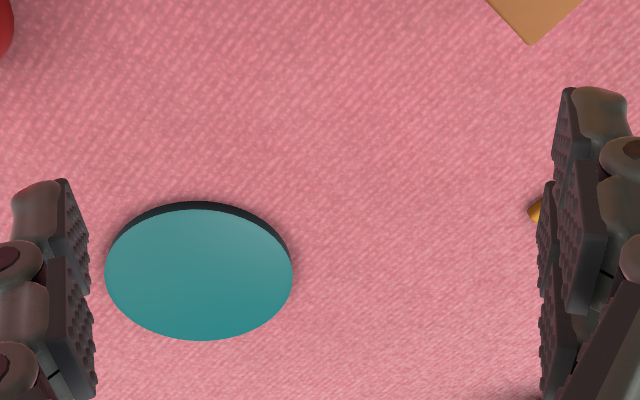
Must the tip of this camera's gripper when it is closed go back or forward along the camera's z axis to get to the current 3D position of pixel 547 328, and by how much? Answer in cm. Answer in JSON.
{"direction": "back", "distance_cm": 2.9}

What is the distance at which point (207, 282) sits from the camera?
0.352m

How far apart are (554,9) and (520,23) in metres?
0.011

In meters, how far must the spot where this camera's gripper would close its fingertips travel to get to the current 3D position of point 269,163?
0.172

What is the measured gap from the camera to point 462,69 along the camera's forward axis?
291 millimetres

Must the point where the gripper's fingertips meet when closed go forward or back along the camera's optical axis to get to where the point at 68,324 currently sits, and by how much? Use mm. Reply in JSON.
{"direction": "back", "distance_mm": 43}

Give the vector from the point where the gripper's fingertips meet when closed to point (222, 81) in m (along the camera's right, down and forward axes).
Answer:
(-0.046, -0.055, 0.137)

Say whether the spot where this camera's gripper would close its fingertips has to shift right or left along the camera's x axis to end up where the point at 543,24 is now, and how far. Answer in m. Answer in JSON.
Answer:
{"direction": "right", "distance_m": 0.076}

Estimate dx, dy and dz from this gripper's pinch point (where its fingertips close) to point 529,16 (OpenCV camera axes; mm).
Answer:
(71, -57, 42)

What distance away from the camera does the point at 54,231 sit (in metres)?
0.123

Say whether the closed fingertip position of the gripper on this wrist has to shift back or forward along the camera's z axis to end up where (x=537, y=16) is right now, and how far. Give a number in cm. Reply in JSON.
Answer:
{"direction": "forward", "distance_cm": 4.3}

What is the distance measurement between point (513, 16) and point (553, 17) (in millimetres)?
14

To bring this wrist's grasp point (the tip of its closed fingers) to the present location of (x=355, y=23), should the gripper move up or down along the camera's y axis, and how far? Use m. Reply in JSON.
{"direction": "up", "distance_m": 0.080}

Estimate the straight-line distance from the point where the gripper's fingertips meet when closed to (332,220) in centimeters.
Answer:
19.9

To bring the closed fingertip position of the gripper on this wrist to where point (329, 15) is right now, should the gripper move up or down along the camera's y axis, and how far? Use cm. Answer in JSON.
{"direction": "up", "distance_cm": 8.3}

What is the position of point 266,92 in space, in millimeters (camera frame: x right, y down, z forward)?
(-27, -54, 289)

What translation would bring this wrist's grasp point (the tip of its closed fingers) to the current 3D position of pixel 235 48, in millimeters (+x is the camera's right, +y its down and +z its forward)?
(-38, -69, 127)

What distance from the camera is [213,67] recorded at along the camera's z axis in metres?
0.278

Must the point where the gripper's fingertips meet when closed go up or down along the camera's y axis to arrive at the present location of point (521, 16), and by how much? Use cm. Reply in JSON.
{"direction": "up", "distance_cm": 5.7}
